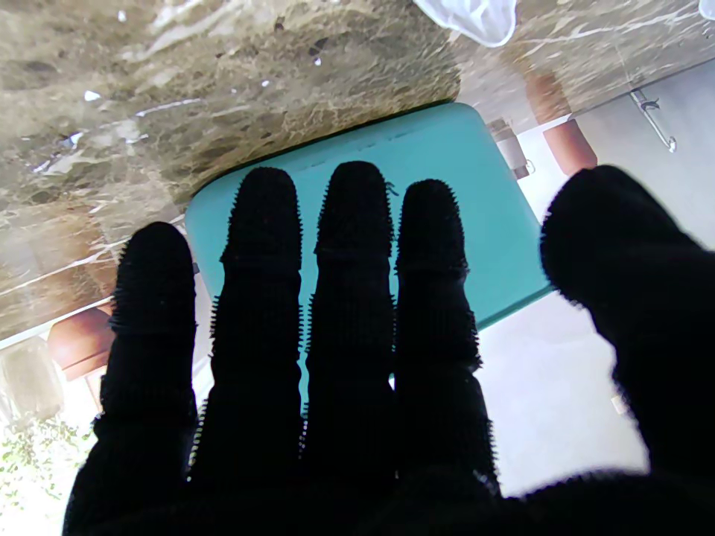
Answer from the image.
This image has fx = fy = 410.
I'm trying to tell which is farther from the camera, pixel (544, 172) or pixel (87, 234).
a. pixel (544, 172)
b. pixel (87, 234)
a.
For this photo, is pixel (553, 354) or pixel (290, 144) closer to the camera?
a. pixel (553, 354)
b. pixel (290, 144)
b.
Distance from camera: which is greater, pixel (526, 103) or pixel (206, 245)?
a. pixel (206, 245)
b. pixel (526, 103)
b.
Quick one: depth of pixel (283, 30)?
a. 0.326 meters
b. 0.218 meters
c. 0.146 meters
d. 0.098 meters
c.
